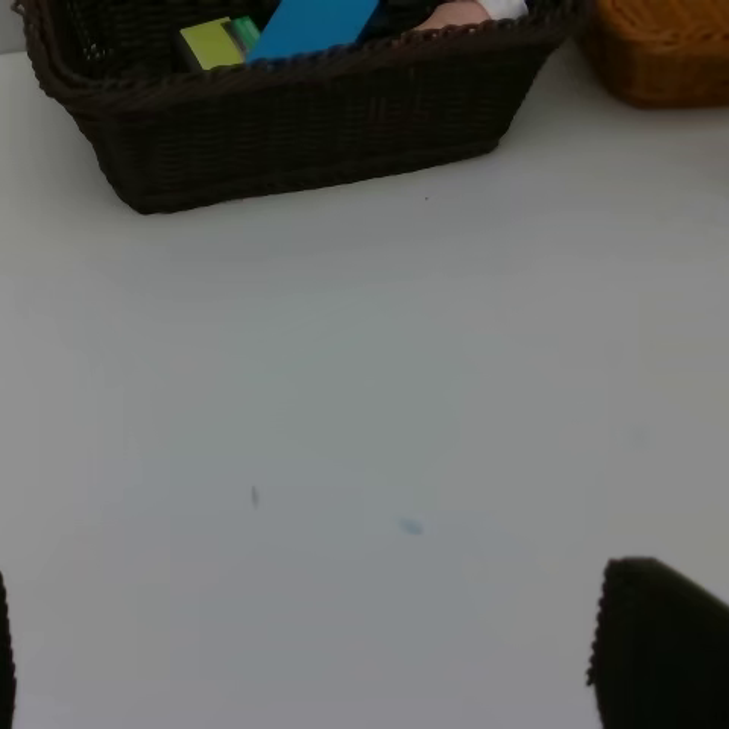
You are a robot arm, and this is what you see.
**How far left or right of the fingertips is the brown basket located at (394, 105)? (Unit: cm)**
Around 6.2 centimetres right.

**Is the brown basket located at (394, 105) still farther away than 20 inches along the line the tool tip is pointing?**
nope

